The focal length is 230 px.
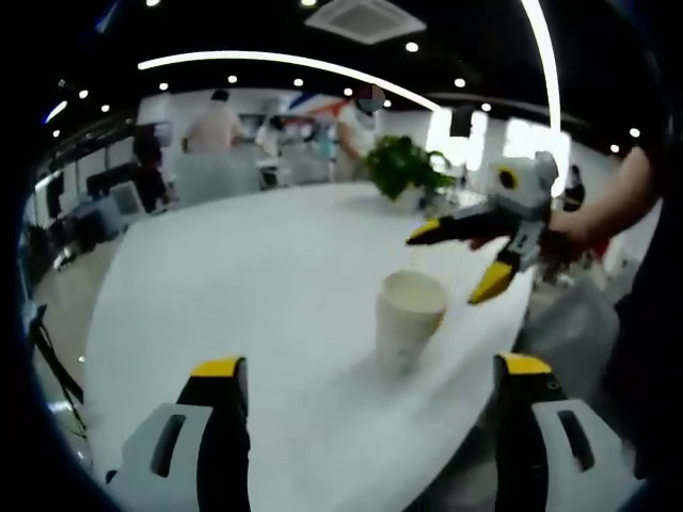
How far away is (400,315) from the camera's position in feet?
0.665

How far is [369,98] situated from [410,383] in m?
1.776

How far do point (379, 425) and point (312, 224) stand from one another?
602mm

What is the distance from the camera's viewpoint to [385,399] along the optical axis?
0.227 meters

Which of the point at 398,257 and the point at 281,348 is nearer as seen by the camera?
the point at 281,348

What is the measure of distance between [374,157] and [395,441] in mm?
870

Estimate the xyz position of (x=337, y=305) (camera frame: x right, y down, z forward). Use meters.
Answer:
(-0.045, 0.071, 0.369)

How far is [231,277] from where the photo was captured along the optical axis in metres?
0.396

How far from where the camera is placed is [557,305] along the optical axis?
28.5 cm

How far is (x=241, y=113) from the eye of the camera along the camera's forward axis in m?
3.619

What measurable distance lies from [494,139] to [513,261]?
577.0 centimetres

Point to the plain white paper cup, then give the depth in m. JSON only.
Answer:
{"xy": [409, 315], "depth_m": 0.199}

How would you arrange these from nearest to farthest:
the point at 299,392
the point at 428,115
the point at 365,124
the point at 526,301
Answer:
the point at 299,392
the point at 526,301
the point at 365,124
the point at 428,115

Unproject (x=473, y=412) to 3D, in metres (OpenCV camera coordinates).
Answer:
(0.130, 0.180, 0.207)

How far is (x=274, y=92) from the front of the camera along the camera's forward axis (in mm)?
3844

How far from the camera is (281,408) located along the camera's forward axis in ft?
0.655

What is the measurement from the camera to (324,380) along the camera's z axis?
243 mm

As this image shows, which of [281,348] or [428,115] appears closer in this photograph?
[281,348]
